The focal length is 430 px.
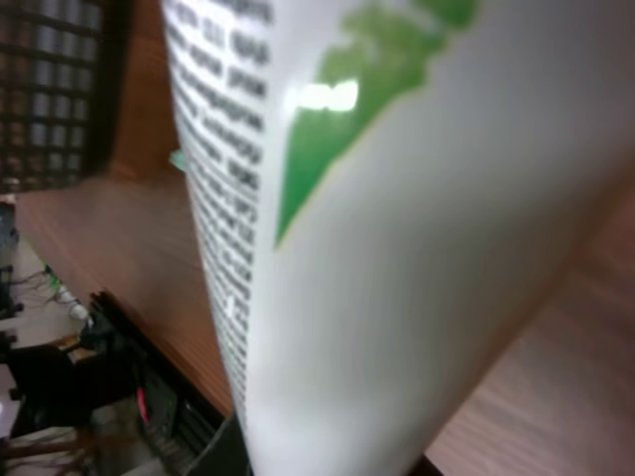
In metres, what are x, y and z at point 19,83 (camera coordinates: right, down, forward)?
(-0.331, -0.171, 0.466)

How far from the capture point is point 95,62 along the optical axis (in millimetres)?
519

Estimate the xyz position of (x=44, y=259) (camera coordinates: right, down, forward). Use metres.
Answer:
(-0.517, 0.041, 0.801)

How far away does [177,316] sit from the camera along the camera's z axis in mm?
523

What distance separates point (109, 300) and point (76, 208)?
0.175m

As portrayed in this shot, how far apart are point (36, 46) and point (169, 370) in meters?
0.398

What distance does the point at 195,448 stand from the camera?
490 mm

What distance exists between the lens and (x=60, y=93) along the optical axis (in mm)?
503

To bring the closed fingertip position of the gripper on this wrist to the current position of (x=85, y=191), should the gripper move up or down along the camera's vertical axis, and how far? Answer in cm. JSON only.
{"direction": "up", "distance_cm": 10.8}

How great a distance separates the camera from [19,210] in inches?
34.65

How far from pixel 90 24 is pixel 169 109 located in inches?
5.34

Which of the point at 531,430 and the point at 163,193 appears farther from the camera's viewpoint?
the point at 163,193

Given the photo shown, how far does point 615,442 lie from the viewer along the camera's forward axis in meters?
0.244

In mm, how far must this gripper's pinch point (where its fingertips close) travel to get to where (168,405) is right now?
474

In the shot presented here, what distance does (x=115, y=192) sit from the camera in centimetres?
60.2

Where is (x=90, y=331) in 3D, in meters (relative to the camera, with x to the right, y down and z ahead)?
(-0.321, 0.132, 0.600)

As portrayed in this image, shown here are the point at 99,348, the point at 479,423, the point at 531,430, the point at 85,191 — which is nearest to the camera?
the point at 531,430

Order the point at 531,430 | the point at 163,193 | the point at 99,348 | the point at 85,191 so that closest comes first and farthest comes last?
1. the point at 531,430
2. the point at 163,193
3. the point at 99,348
4. the point at 85,191

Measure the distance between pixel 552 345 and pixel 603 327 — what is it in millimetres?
30

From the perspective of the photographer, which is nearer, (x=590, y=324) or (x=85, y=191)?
(x=590, y=324)

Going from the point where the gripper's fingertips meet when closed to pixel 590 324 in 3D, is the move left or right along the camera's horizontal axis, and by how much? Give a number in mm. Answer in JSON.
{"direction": "right", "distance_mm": 159}

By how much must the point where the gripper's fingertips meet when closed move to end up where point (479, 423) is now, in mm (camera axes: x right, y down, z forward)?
(112, 93, 199)

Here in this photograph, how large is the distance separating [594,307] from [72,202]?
0.733 metres

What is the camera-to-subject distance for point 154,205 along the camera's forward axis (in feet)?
1.771

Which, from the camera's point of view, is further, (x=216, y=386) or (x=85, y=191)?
(x=85, y=191)

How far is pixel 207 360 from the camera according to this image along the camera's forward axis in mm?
491

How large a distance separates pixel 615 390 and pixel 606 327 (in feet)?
0.119
